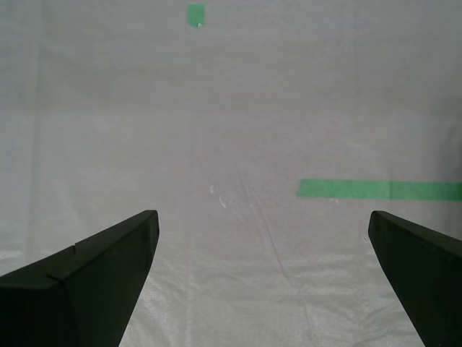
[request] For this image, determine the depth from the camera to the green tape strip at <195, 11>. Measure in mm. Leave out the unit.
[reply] 308
